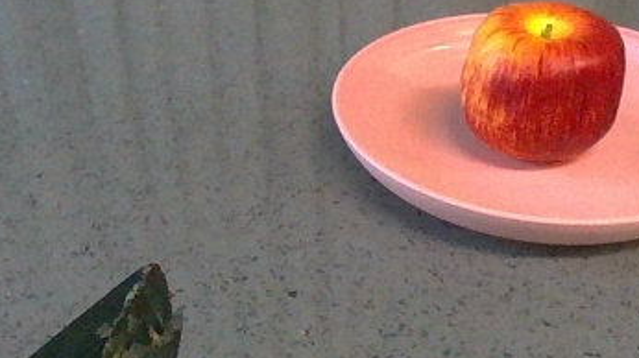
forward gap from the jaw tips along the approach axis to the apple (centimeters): 18.9
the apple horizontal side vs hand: right
